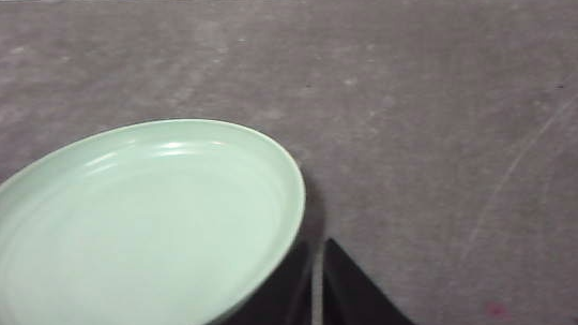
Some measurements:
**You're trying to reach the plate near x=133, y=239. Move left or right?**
left

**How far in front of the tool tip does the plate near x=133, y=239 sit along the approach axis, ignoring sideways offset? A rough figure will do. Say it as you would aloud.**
fifteen centimetres

